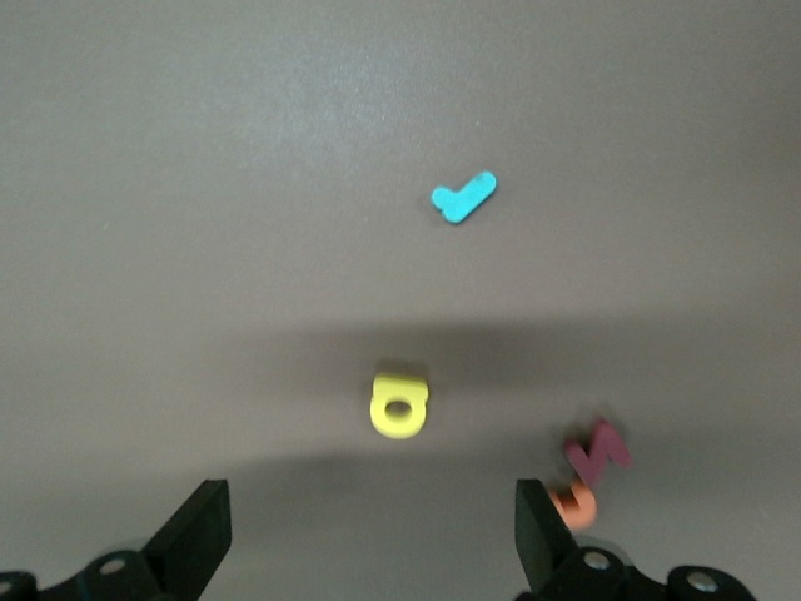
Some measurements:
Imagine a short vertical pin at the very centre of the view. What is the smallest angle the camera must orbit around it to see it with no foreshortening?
81 degrees
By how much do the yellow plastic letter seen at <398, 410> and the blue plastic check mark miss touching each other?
6.8 cm
